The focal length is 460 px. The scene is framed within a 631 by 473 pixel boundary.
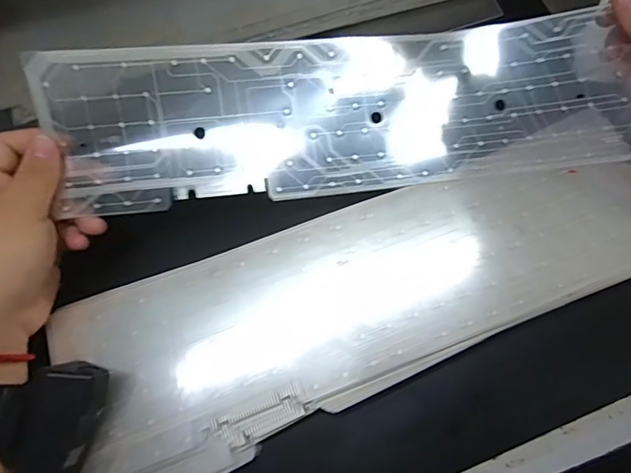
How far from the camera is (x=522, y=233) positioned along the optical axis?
0.304 meters

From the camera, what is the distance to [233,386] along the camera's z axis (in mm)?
303

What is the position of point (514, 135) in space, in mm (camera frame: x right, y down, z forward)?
(150, -76, 320)

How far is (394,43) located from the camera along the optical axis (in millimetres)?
327

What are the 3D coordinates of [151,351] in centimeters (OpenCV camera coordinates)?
(-10.1, 7.3, 31.8)

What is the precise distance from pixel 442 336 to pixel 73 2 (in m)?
0.440

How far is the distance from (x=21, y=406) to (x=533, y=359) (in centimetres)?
30.4

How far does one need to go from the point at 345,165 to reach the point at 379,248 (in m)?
0.066

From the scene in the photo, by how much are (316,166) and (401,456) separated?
203mm

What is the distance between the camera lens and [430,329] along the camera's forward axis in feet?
0.954

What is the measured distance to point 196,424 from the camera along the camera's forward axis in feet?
0.977

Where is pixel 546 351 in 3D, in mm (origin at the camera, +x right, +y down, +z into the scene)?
(153, 76, 285)

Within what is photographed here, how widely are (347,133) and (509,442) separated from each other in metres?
0.234

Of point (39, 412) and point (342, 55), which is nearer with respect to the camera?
point (39, 412)

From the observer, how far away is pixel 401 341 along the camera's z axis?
0.292 metres

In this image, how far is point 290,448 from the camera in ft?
1.019

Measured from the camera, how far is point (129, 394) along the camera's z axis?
0.311 m

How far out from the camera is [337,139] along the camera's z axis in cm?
33.0

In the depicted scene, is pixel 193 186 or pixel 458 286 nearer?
pixel 458 286

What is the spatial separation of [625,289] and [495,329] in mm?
98

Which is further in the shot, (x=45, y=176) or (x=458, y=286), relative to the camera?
(x=45, y=176)
